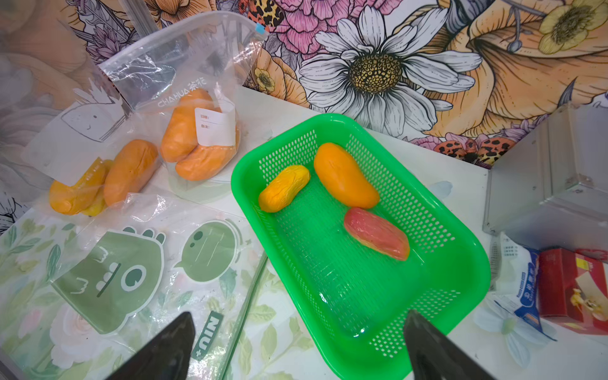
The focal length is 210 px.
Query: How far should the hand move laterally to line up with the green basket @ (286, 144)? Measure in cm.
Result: 2.7 to the left
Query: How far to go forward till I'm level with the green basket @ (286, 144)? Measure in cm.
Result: 34.9
